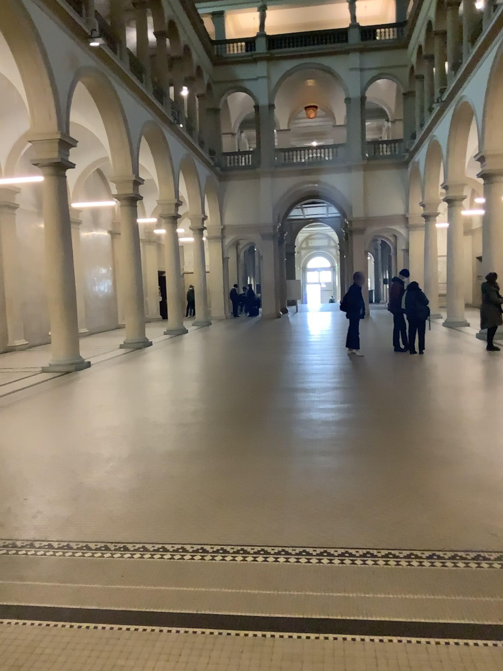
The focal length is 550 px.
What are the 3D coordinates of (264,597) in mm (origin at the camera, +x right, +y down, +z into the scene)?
(71, 1352, 2785)

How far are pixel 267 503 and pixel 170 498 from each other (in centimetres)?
74

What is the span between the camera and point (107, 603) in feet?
9.25

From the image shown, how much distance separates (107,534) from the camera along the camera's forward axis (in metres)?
3.56

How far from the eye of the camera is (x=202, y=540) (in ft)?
11.4

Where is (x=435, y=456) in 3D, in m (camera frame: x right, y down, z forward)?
(1.59, 1.10, 4.78)

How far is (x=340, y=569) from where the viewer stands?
3033 mm

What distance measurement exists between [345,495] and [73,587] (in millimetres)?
1992

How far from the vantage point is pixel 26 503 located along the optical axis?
4109mm

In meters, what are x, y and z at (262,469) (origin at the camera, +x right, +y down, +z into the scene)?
(0.10, 1.19, 4.68)

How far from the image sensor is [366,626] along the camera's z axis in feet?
8.31

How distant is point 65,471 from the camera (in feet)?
15.4

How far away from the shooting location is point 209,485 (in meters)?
4.38

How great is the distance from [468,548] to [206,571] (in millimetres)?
1519

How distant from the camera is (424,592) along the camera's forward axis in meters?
2.79
